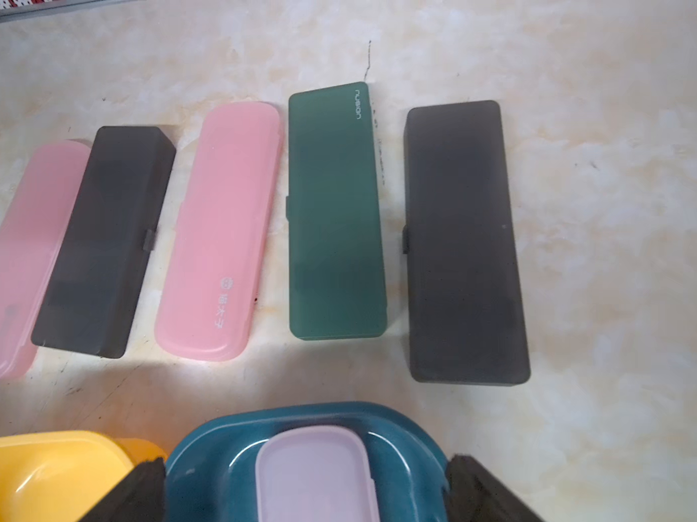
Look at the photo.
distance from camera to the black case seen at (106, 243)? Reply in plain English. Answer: It's roughly 0.299 meters from the lens.
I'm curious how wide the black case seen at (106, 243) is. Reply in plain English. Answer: Somewhere near 0.081 meters.
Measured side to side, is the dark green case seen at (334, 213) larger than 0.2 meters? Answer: no
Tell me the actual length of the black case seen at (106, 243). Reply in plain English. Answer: It measures roughly 0.204 meters.
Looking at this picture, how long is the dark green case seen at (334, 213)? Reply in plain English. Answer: Roughly 0.206 meters at its longest.
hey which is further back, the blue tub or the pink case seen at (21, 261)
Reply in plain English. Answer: The pink case, it's more distant.
